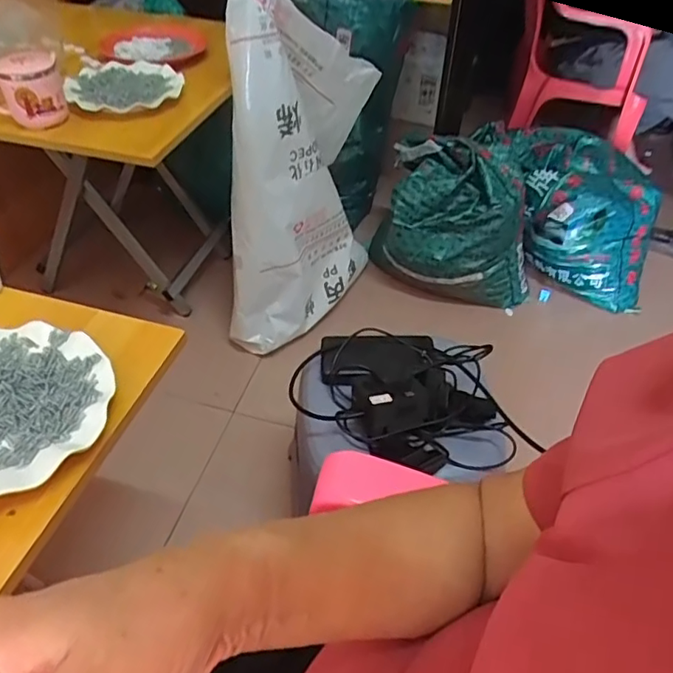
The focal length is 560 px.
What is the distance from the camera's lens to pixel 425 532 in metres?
0.314

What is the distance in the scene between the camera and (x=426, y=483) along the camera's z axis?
1.436 feet

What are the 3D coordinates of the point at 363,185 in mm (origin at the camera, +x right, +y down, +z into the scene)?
(66, -371, 1385)

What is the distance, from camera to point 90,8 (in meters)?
1.176

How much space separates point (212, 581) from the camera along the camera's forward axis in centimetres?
21.0

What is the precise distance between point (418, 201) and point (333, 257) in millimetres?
204

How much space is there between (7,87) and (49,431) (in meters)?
0.547

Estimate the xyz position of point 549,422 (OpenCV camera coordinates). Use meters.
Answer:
(0.530, 0.214, 1.403)

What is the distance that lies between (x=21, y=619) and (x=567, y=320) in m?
1.253

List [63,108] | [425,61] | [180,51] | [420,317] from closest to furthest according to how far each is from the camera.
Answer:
[63,108] < [180,51] < [420,317] < [425,61]

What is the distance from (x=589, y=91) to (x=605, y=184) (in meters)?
0.211

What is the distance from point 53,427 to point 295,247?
0.632m

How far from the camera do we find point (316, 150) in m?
0.997

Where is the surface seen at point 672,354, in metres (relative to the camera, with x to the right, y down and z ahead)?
(0.160, 0.009, 0.269)

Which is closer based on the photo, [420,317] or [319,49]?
[319,49]

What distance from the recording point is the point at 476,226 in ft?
3.639

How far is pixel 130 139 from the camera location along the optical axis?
0.776m

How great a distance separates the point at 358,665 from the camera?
323 mm

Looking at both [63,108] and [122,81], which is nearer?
[63,108]

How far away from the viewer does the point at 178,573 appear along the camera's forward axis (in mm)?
205

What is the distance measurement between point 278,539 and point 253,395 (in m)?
0.873

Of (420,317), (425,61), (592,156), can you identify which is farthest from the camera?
(425,61)

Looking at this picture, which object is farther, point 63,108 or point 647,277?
point 647,277
